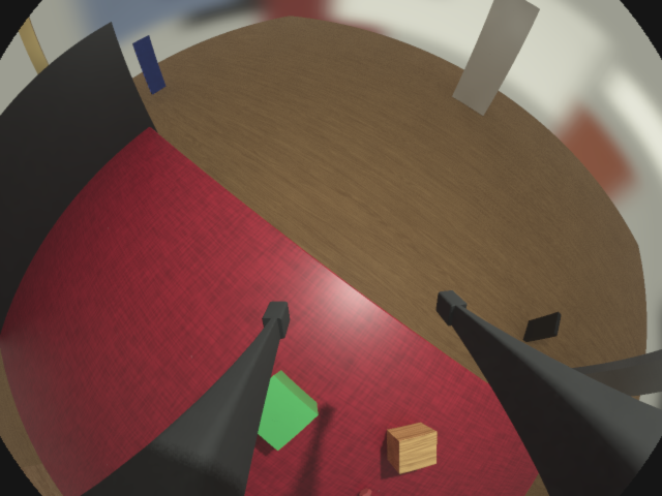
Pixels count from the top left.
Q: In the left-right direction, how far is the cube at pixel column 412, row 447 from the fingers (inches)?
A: Roughly 2.5 inches right for the cube at pixel column 412, row 447.
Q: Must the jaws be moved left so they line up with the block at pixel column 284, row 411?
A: Yes.
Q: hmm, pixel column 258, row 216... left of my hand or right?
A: From what I can see, left.
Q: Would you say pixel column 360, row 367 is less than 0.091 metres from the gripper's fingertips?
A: No.
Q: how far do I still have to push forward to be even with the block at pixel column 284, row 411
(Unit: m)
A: That'd be 0.032 metres.
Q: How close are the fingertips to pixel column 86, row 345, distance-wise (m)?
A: Close to 0.401 metres.
